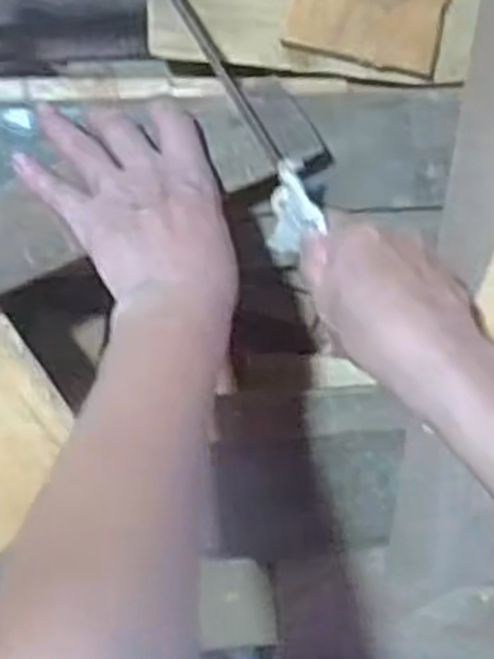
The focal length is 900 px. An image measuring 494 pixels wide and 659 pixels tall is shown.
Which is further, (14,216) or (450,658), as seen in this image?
(450,658)

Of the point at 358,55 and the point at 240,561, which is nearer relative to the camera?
the point at 358,55

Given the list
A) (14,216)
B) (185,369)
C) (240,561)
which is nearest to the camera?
(185,369)

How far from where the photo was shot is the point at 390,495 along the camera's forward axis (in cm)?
51.7

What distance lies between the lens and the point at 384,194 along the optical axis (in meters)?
0.521

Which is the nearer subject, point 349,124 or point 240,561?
point 349,124

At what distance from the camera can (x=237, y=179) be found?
481 mm

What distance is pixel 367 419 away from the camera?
0.523m

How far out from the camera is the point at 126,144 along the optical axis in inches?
18.14

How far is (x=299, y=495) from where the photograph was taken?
577 mm

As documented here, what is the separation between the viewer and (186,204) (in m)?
0.433

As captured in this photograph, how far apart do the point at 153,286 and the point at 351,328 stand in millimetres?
89

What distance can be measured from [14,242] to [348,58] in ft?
0.750

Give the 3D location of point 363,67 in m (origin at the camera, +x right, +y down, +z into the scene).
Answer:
(0.071, -0.159, 0.540)

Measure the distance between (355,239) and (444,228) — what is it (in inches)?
4.26

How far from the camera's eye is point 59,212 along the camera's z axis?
1.492 ft

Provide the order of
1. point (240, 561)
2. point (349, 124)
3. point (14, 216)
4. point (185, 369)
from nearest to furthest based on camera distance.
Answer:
point (185, 369) < point (14, 216) < point (349, 124) < point (240, 561)

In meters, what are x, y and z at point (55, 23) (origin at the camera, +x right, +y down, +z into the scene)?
(-0.247, -0.395, 1.165)

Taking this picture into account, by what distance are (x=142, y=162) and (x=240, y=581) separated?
0.947 feet

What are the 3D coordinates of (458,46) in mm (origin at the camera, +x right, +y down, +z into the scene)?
(132, -177, 550)

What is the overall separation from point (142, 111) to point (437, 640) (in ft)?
1.178

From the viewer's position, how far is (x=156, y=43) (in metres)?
0.538

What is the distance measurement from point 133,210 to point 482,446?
19.7 centimetres
